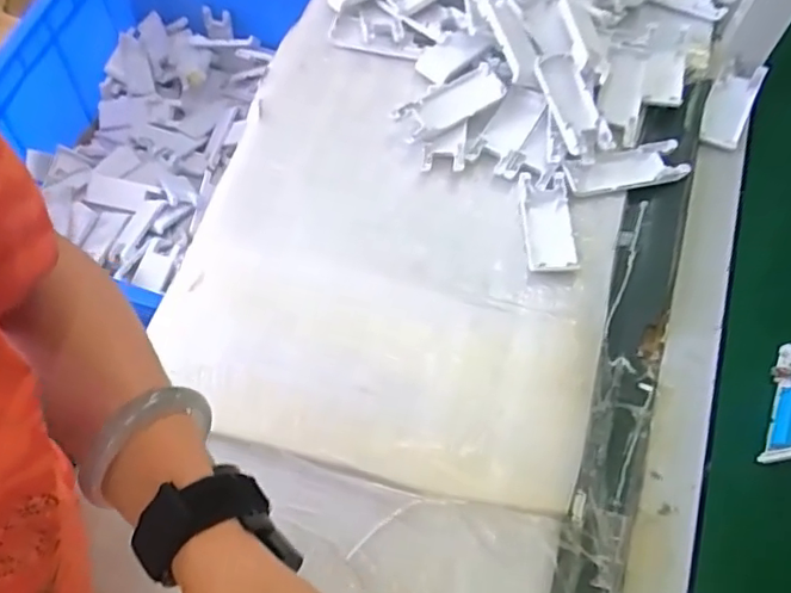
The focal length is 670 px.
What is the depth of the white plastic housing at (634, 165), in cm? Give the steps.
Endpoints: (566, 185), (690, 165)
Real span ~ 11.4 cm
Span in the image = sqrt((690 - 566)**2 + (185 - 165)**2) = 126 px
Distance from the camera = focal length * real span / span in the image = 670 * 11.4 / 126 = 60.6 cm
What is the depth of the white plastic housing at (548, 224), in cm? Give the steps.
Endpoints: (528, 175), (544, 274)
Real span ~ 8.9 cm
Span in the image = sqrt((544 - 528)**2 + (274 - 175)**2) = 100 px
Distance from the camera = focal length * real span / span in the image = 670 * 8.9 / 100 = 59.6 cm
